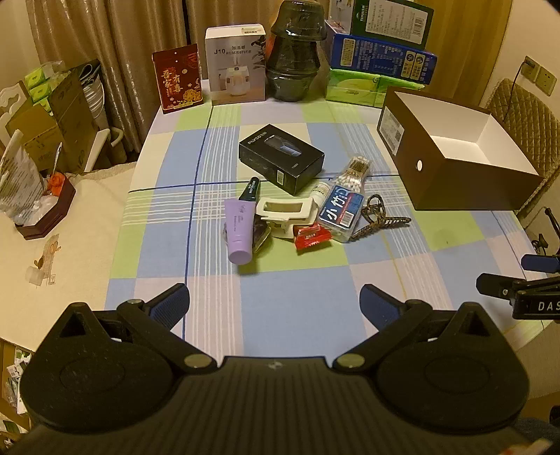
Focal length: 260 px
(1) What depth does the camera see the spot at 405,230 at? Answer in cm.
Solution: Close to 37.8 centimeters.
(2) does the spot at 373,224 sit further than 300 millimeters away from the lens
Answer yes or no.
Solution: yes
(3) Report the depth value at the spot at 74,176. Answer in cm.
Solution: That's 82.2 centimeters.
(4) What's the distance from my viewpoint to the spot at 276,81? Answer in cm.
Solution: Depth: 54.0 centimeters.
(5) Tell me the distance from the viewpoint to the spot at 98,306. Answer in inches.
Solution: Approximately 21.4 inches.
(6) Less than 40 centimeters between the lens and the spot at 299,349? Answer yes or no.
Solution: yes
